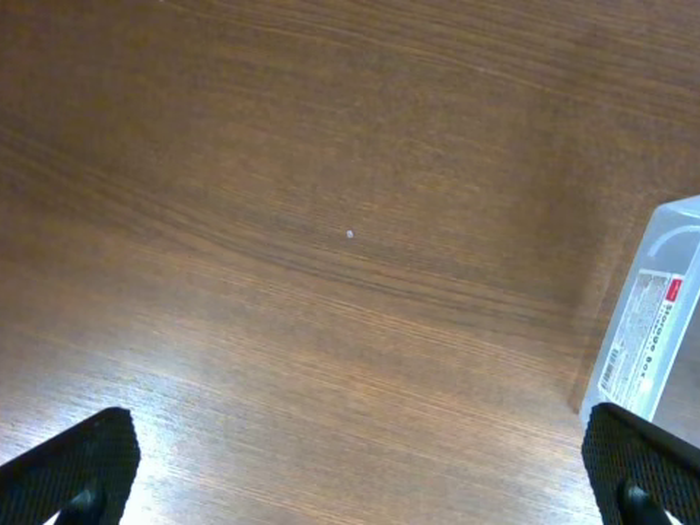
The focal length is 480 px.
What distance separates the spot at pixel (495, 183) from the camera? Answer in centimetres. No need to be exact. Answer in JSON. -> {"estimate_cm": 33}
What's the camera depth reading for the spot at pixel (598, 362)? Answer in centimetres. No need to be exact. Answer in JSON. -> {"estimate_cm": 32}
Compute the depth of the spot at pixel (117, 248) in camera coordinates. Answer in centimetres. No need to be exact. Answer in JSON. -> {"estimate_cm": 37}
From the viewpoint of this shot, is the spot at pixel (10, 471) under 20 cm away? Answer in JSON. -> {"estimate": true}
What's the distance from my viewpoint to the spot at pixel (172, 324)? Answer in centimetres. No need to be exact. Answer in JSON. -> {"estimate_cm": 37}
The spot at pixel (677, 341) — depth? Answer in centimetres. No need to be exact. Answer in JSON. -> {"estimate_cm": 22}
